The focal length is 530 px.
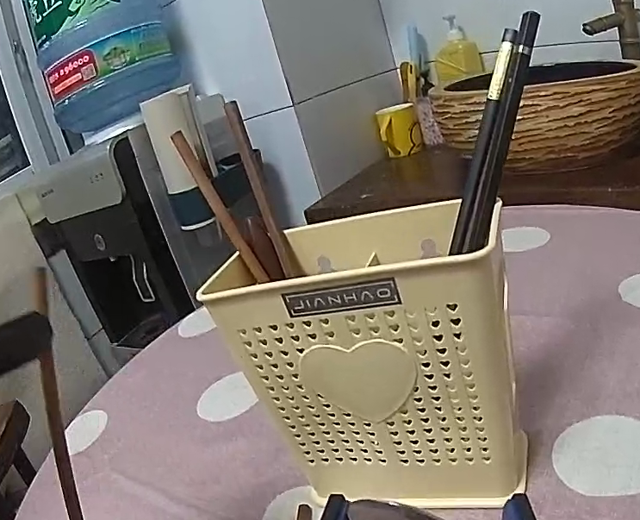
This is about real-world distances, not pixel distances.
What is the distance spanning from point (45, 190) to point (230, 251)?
415 millimetres

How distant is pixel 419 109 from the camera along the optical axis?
108.6cm

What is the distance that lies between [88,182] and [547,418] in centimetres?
83.6

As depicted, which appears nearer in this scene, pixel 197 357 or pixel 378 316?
pixel 378 316

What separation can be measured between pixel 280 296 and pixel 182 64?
948 mm

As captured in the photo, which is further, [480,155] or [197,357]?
[197,357]

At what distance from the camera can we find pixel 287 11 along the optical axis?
0.92m

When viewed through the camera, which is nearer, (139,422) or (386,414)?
(386,414)

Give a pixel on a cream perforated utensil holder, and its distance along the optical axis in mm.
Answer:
(380, 362), 234 mm

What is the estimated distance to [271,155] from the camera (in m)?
1.02

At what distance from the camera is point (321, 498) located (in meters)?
0.30

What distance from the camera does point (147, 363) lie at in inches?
23.02

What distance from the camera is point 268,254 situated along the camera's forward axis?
29.7 centimetres

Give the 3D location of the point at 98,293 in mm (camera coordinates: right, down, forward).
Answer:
(-476, 50, 1067)

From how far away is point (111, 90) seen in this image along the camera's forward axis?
34.56 inches

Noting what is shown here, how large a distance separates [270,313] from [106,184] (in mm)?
717

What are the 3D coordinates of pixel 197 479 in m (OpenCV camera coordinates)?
(-0.097, 0.158, 0.368)

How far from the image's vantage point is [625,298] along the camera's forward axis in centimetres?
39.4
